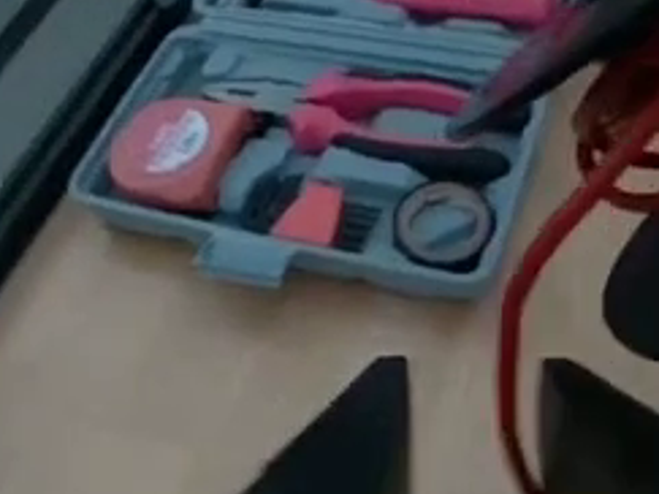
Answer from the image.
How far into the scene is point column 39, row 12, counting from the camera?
1879 millimetres
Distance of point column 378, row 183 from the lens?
394 millimetres
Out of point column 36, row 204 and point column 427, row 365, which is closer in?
Point column 427, row 365
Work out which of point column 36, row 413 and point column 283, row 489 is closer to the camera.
Point column 283, row 489
